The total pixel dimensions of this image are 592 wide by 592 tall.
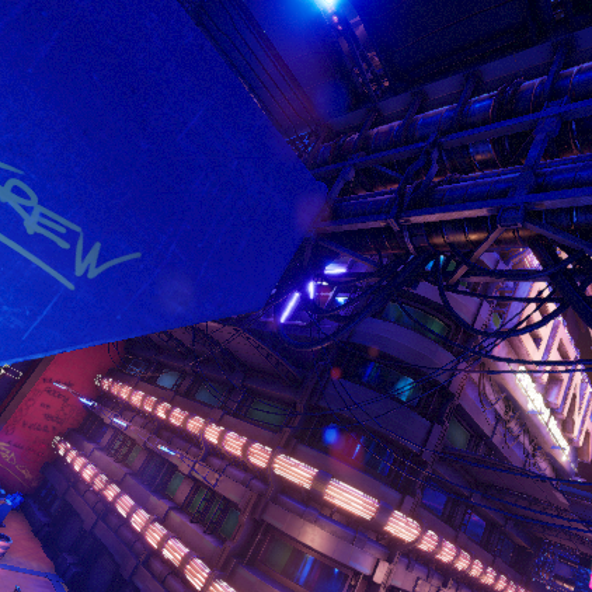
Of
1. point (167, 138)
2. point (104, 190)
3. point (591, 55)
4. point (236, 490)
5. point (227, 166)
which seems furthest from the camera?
point (236, 490)

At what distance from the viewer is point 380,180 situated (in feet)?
41.5

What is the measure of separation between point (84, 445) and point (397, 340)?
21.4 metres

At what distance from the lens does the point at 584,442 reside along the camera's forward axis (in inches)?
1021

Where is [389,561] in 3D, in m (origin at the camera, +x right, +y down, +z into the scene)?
(3.45, 9.81, 15.43)

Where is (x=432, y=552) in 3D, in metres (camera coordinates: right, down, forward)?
(5.31, 9.92, 16.12)

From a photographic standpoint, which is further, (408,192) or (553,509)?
(553,509)

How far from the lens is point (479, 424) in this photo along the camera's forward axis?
19.8m

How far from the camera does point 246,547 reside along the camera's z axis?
1605cm

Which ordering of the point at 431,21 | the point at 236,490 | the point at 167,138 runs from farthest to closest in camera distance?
1. the point at 236,490
2. the point at 431,21
3. the point at 167,138

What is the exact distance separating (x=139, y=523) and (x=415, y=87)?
1968 centimetres

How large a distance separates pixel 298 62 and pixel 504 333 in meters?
10.5

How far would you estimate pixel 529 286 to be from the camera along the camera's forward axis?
18.8m

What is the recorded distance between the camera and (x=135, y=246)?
6.48 metres

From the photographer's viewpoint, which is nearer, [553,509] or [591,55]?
[591,55]

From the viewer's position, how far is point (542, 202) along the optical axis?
705 centimetres

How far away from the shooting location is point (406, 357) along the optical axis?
1761 centimetres

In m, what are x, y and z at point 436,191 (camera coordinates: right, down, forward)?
(2.96, -2.14, 9.38)

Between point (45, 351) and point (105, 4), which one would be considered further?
point (105, 4)

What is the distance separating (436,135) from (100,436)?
90.9 feet

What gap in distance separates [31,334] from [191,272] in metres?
2.25

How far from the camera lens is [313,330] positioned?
20.8 meters

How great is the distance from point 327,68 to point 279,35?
1581 mm
